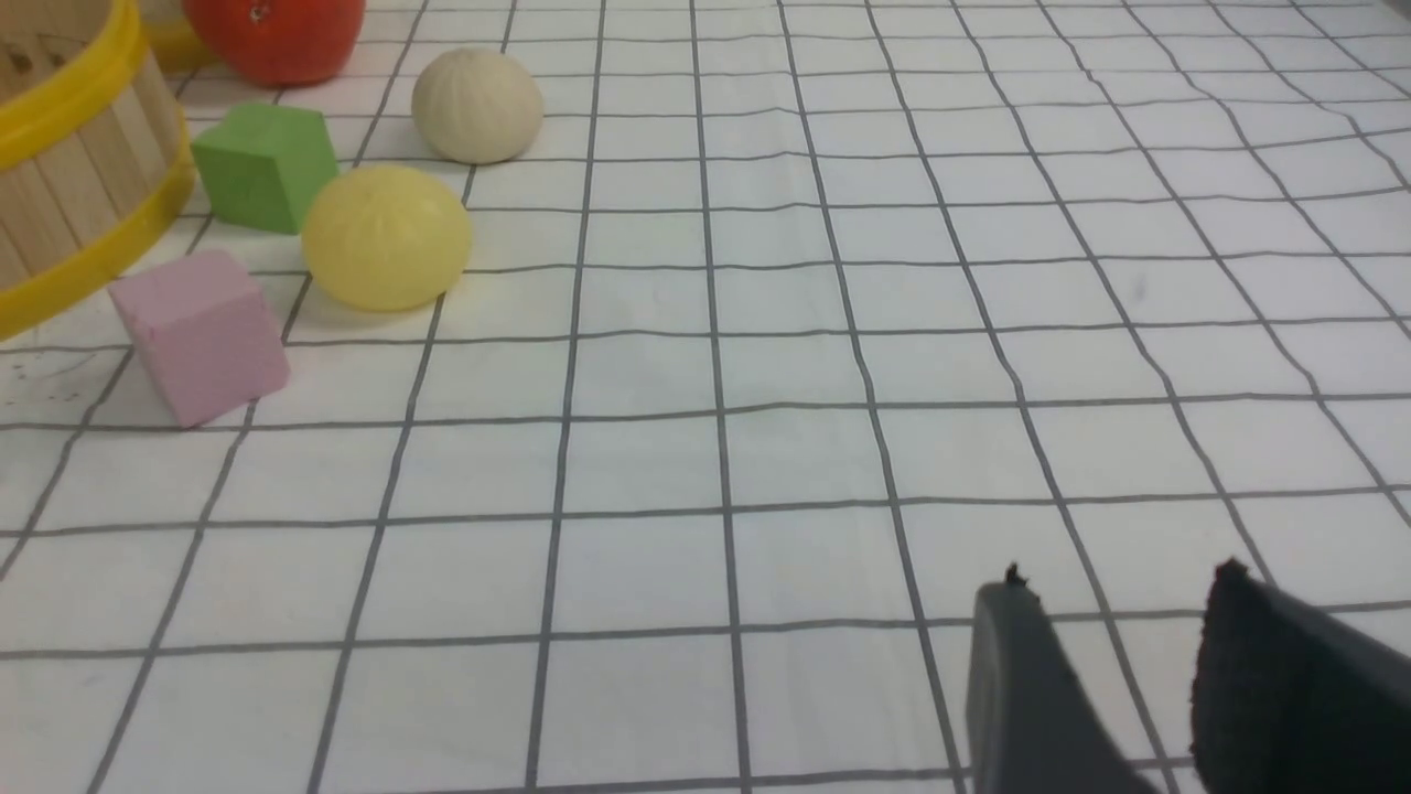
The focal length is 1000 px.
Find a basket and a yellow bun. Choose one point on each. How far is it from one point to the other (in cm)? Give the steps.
Basket: at (95, 152), depth ≈ 34.1 cm
Yellow bun: at (389, 222), depth ≈ 32.6 cm
Offset in the image plane ≈ 10.8 cm
Depth offset = 34.1 − 32.6 = 1.5 cm
Total distance = √(offset in the image plane² + depth offset²) = √(10.8² + 1.5²) = 10.9 cm
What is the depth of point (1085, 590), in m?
0.263
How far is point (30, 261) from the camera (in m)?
0.329
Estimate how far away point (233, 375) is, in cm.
30.2
